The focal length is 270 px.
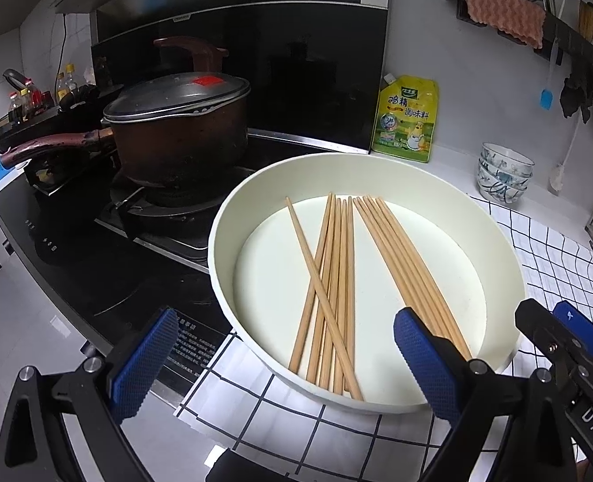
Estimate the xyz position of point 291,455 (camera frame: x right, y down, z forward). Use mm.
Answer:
(-2, 154, 149)

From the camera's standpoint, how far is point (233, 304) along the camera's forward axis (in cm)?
21.9

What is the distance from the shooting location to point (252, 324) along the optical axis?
21.1 cm

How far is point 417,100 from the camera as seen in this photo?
1.509 feet

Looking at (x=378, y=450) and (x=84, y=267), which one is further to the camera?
(x=84, y=267)

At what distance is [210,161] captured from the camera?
29.0 centimetres

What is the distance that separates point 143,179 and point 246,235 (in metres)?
0.146

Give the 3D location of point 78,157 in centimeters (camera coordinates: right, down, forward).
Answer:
(-48.9, -18.5, 43.9)

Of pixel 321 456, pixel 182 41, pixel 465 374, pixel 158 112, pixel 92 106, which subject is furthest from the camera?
pixel 92 106

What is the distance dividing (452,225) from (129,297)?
1.258 feet

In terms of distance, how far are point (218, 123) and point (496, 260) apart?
335 millimetres

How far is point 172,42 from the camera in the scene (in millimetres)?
233

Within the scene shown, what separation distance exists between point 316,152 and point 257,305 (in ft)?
1.245

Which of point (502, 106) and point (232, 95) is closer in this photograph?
point (232, 95)

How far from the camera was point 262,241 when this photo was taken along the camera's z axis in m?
0.281

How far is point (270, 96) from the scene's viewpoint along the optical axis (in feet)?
1.651

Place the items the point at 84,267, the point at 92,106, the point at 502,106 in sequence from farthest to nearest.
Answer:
the point at 502,106 → the point at 92,106 → the point at 84,267

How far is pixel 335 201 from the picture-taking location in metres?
0.335

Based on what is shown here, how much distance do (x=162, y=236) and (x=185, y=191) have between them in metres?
0.063

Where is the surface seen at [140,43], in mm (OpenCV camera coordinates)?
(-410, -522, 485)

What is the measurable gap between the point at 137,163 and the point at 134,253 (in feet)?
0.358

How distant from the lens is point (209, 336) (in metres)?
0.221

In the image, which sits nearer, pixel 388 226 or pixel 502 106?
pixel 388 226
